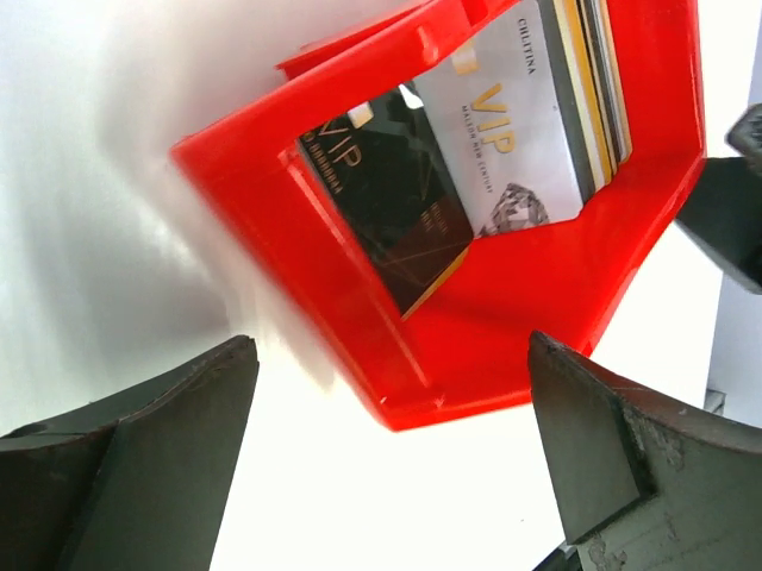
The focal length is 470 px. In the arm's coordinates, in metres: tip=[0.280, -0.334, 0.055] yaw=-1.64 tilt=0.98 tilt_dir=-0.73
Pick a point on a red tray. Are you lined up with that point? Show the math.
Red tray: at (448, 363)
Going straight down, the gripper lands at: (390, 346)
Gap right in the picture ~ 0.026 m
Gap up in the picture ~ -0.011 m
Picture right, in the arm's axes = (cos(yaw), sin(yaw)) = (cos(-1.64), sin(-1.64)) = (-0.069, -0.998)
Picture up, in the arm's axes = (-sin(yaw), cos(yaw)) = (0.998, -0.069)
Move = gap right * picture right + gap up * picture up = 0.026 * (-0.069, -0.998) + (-0.011) * (0.998, -0.069) = (-0.013, -0.025) m
Target = tip + move = (0.280, -0.334) + (-0.013, -0.025) = (0.267, -0.359) m
Distance to move = sqrt((-0.013)**2 + (-0.025)**2) = 0.028 m
Lined up (within 0.02 m)? 0.028 >= 0.02, so no
